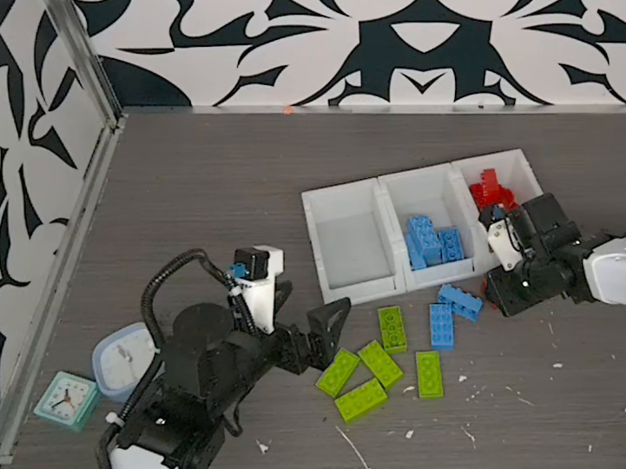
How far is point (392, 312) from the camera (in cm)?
95.2
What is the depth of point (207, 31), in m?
1.153
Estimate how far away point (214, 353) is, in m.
0.623
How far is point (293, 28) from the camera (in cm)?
114.6
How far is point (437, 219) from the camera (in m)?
1.068
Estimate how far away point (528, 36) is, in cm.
117.4
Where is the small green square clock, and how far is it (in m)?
(69, 399), 0.871 m
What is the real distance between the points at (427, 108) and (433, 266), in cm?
40.9
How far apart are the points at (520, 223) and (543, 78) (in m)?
0.507
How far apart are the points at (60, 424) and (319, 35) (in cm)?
71.1
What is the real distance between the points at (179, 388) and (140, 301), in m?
0.108
